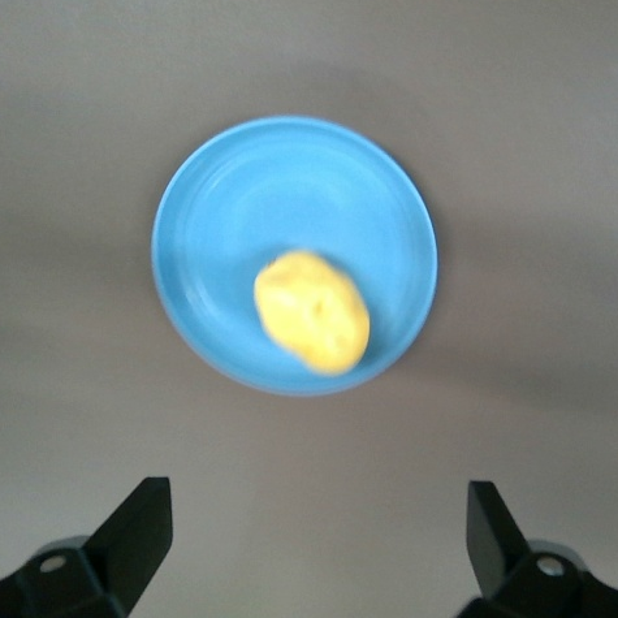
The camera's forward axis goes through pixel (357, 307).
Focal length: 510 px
Question: Find the displacement vector from the gripper fingertips to the potato, in millimeters, with components along the camera axes, x right, y down, z forward.
Answer: [-19, -59, 167]

